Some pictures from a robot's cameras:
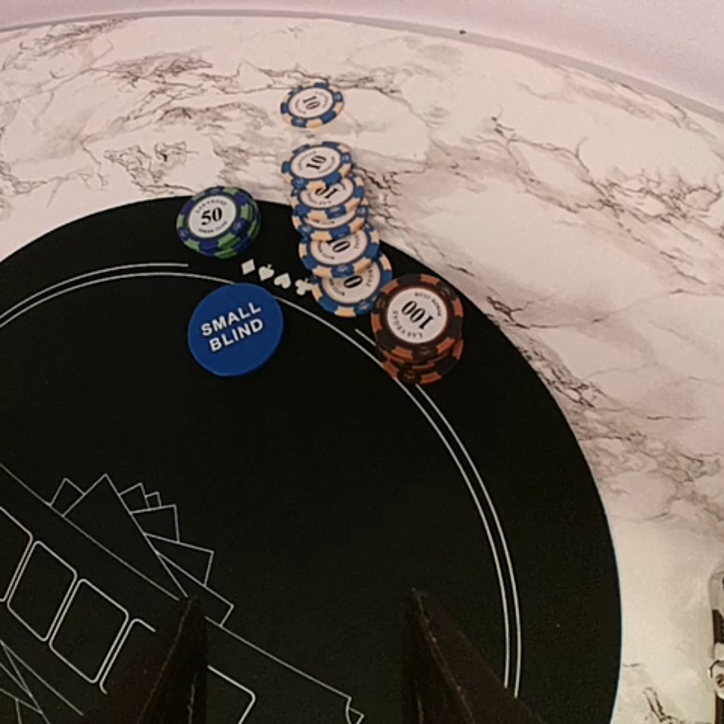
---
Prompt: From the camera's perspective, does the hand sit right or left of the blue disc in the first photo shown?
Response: Right.

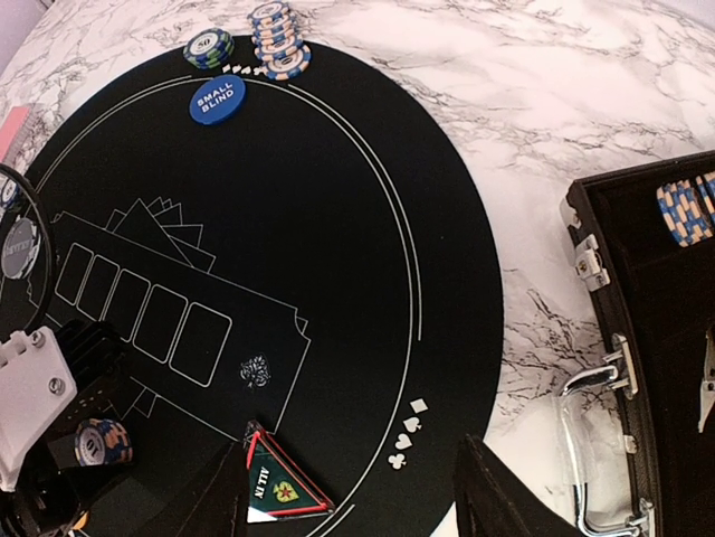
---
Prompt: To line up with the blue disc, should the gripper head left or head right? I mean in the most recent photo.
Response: Left.

